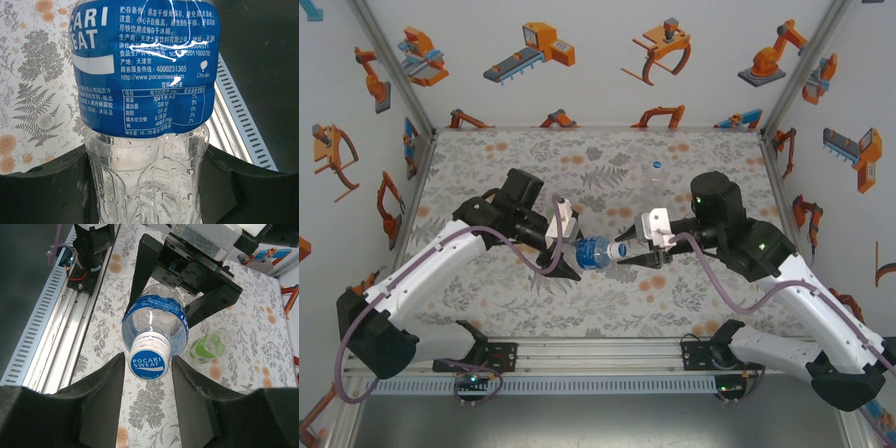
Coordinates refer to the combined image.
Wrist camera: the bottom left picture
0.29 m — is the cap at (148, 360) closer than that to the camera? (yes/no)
Yes

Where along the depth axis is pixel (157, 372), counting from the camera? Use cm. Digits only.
13.1

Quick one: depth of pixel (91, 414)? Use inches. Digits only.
2.6

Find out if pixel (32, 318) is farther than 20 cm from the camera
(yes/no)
Yes

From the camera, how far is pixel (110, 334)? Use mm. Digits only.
482

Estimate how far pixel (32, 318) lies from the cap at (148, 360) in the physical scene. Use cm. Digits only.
42.2

